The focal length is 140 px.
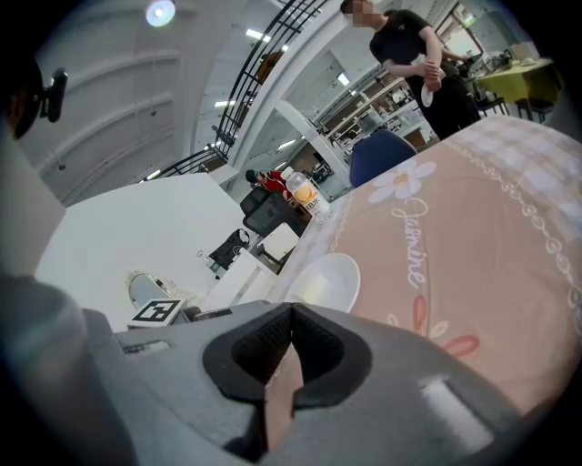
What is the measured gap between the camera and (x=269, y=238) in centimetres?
125.0

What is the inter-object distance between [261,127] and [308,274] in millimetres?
3294

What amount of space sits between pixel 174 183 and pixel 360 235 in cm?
220.1

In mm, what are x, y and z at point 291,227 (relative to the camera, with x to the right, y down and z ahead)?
(-6, -64, 1350)

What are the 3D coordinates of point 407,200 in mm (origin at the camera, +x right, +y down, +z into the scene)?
(202, -57, 195)

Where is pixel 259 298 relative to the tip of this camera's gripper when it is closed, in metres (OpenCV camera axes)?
(-0.139, 0.243, 0.473)

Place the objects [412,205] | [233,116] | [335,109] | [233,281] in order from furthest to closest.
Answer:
1. [233,116]
2. [335,109]
3. [233,281]
4. [412,205]

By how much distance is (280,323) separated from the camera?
83mm

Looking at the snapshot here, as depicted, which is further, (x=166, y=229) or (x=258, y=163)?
(x=258, y=163)

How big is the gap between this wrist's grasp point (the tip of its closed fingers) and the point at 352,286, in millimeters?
111

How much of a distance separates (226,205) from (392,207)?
77.06 inches

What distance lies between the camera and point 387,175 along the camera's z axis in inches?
12.22

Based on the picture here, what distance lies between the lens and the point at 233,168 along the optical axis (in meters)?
3.46

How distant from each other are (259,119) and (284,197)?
2303 mm

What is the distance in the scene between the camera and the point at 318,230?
39.0 centimetres

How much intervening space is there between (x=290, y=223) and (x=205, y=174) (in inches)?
60.85

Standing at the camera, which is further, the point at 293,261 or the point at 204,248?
the point at 204,248

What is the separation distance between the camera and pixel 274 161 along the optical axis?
14.086ft

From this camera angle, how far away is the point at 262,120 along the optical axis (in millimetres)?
2349

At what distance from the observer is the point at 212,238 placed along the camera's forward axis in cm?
155.4

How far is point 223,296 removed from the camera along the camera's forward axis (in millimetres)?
501

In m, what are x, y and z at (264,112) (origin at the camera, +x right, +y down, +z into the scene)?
(-0.560, -2.437, 2.213)

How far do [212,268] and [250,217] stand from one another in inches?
23.76

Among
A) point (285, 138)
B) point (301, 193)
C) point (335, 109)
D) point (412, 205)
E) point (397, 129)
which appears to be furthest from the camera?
point (285, 138)

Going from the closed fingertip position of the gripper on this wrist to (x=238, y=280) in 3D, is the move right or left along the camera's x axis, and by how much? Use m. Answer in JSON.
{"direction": "left", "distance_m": 0.224}

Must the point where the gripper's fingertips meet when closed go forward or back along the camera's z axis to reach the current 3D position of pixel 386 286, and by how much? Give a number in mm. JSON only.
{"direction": "forward", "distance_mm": 27}

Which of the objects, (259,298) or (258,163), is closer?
(259,298)
